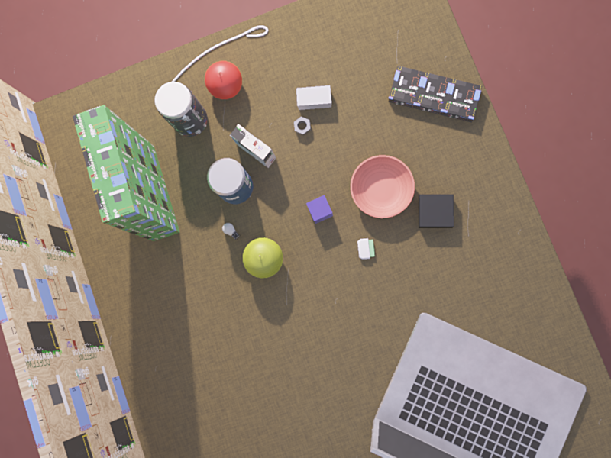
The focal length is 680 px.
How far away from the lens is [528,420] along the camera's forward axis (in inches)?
51.29

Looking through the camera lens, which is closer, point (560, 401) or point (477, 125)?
point (560, 401)

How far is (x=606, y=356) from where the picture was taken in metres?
2.10

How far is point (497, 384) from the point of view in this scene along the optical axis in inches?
51.82

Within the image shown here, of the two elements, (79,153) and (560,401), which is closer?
(560,401)

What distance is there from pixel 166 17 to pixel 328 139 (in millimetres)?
1220

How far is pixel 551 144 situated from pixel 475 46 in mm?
414

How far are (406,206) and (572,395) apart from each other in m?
0.48

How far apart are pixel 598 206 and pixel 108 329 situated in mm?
1569

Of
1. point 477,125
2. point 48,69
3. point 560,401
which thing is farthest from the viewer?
point 48,69

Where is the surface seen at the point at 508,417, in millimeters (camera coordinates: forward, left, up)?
(1307, -391, -365)

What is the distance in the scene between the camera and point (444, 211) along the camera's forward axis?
1.35 meters

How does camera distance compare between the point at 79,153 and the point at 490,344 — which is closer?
the point at 490,344

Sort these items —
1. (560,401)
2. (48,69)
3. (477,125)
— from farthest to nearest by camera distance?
(48,69) → (477,125) → (560,401)

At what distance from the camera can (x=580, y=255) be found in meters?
2.15

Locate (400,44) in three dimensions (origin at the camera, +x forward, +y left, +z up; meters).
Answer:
(1.432, -0.201, 0.390)

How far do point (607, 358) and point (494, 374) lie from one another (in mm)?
975

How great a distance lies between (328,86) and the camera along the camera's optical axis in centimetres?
140.4

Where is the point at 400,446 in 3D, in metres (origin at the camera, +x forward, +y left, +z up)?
(1.197, -0.168, -0.385)

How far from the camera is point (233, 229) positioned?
1.39 m

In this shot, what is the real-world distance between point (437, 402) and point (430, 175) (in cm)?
45.3

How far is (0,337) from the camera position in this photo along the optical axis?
7.447ft

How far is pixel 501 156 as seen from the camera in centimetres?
138.4
